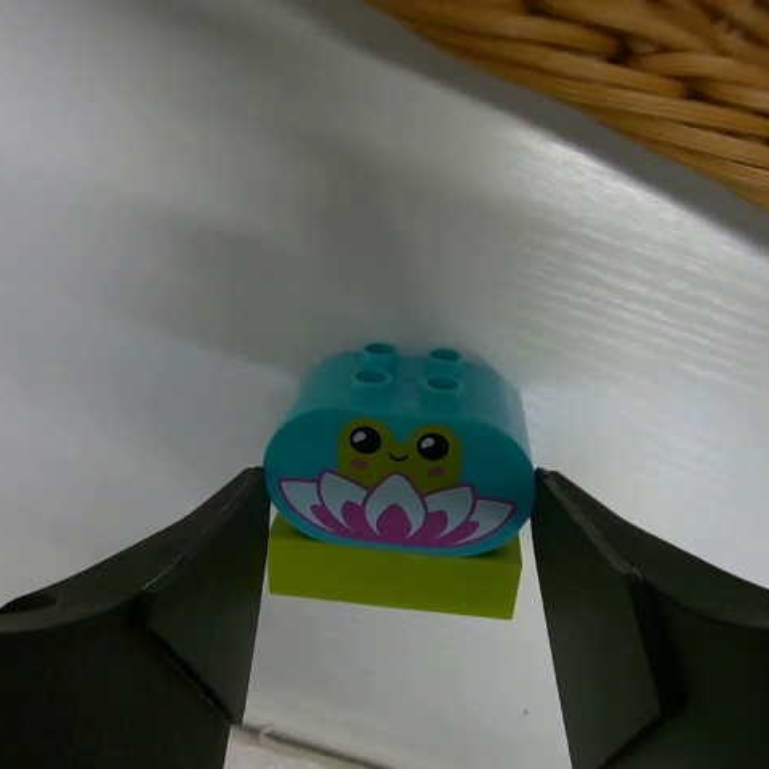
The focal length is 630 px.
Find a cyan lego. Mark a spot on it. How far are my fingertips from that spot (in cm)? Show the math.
Where the fingertips would meet: at (401, 484), depth ~ 14.9 cm
Cyan lego: at (399, 452), depth ~ 13.9 cm
Ahead = object depth - fingertip depth = 13.9 - 14.9 = -1.0 cm
Right of the fingertips ~ 0.0 cm
Down from the fingertips ~ -0.8 cm
Straight-line distance = sqrt(ahead**2 + right**2 + down**2) = sqrt((-1.0)**2 + 0.0**2 + (-0.8)**2) = 1.3 cm
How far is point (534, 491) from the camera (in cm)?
14.2
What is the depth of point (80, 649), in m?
0.061
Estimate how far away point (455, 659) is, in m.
0.222
